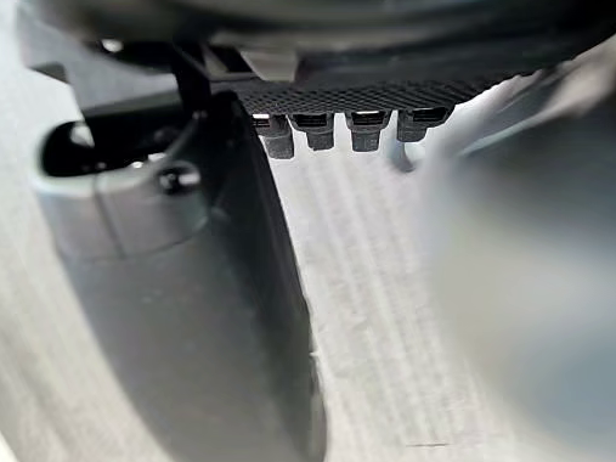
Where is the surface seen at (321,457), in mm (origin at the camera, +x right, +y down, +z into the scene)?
(3, 52, 87)

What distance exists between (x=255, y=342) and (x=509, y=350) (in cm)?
17.1

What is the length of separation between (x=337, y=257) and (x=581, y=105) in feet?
1.850

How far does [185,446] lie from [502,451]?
0.848 metres

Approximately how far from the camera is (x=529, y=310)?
0.167 m

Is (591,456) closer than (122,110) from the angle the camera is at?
No

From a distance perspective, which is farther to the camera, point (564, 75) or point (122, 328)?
point (564, 75)

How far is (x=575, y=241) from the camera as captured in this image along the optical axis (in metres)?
0.142

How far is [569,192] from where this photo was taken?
0.474ft

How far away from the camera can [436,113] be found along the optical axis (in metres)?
0.104

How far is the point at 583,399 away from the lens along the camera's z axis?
156 millimetres

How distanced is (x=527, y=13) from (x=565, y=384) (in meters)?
0.175

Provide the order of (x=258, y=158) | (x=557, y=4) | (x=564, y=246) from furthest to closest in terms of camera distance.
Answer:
(x=564, y=246) > (x=258, y=158) > (x=557, y=4)

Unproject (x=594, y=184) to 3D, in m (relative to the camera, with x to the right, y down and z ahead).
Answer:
(0.112, -0.018, 0.136)

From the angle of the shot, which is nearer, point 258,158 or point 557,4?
point 557,4

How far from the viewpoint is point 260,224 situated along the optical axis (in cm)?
6.5

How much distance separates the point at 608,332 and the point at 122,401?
1.130m

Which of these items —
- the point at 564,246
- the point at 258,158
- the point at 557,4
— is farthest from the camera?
the point at 564,246

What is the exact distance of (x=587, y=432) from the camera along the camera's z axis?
16.0 centimetres

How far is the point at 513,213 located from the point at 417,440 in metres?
0.750

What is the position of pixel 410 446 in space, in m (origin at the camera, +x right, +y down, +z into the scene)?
(0.214, 0.450, 0.771)

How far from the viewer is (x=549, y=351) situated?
162 millimetres

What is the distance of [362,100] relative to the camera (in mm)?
82
